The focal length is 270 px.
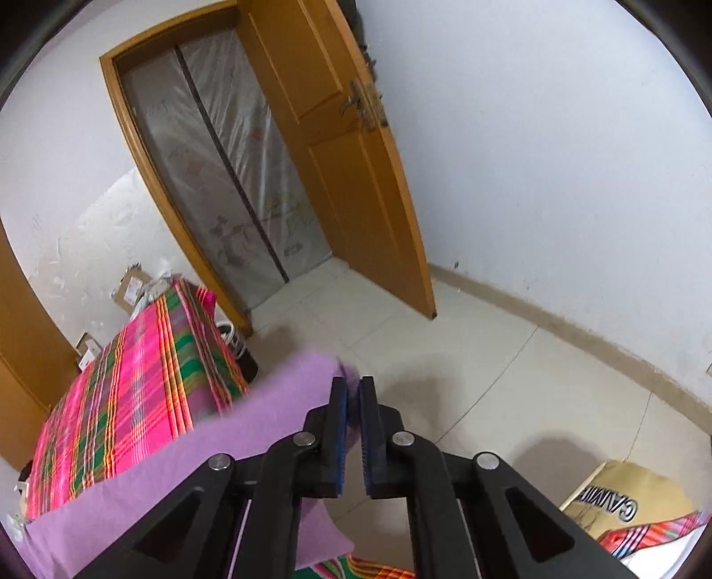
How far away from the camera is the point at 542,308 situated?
2.842ft

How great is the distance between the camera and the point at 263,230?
1.675 metres

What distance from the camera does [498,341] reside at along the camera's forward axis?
0.968 metres

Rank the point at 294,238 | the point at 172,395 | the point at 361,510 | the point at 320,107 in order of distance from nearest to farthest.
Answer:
the point at 172,395, the point at 361,510, the point at 320,107, the point at 294,238

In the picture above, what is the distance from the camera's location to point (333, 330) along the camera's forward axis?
1.372 meters

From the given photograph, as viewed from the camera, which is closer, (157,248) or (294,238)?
(157,248)

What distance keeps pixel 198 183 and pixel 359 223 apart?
101.9 centimetres

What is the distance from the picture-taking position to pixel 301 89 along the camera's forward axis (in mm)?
903

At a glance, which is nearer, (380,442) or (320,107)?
(380,442)

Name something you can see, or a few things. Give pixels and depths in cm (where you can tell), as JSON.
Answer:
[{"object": "open wooden door", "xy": [356, 178], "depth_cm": 103.5}, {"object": "printed sack", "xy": [623, 503]}, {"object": "purple cloth", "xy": [276, 401]}, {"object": "plastic-covered doorway", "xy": [223, 156], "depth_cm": 133.7}]

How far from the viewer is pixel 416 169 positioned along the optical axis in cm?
104.7

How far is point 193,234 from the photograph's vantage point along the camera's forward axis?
141.6cm

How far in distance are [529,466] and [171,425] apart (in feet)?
2.843

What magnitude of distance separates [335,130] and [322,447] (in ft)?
3.809

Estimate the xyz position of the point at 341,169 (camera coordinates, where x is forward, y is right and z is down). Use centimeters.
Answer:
(110.1, -5.0, -63.4)

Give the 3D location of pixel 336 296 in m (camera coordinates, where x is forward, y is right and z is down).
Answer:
(1.592, -0.092, -0.090)

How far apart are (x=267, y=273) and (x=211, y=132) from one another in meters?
1.044

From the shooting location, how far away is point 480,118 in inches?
25.03
